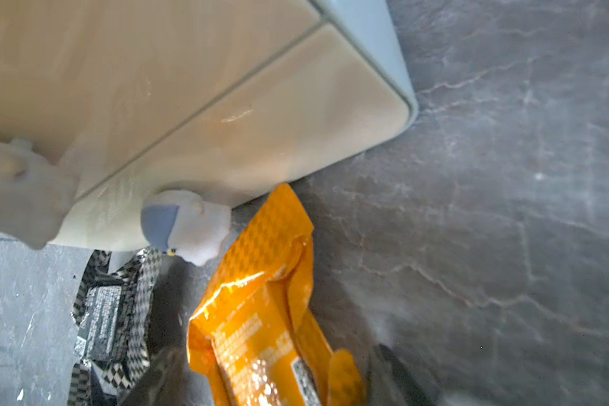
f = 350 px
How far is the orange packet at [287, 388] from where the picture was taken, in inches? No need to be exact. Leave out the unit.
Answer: 4
